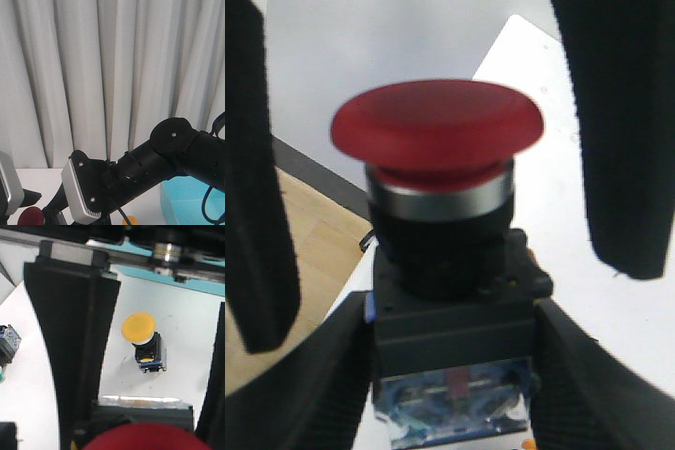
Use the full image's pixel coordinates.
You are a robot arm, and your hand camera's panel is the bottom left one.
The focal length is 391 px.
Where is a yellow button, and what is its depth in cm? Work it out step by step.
Pixel: (139, 327)
Edges: (122, 328), (155, 328)
Size in pixels = 155 - 122 = 33 px
Physical size ≈ 3.6 cm
Depth = focal length * physical size / size in pixels = 391 * 3.6 / 33 = 42.7 cm
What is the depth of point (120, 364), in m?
0.483
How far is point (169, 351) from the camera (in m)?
0.475
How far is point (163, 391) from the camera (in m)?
0.445
